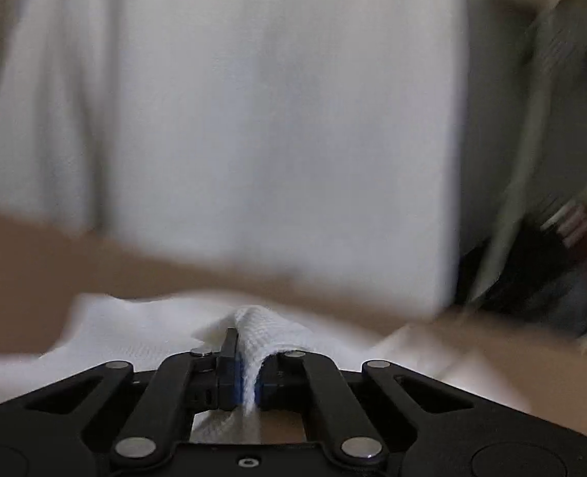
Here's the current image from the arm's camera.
Point (308, 274) appears at a camera distance of 18.7 in.
Point (241, 7) appears at a camera distance of 16.6 in.
Point (137, 110) appears at a camera distance of 16.6 in.
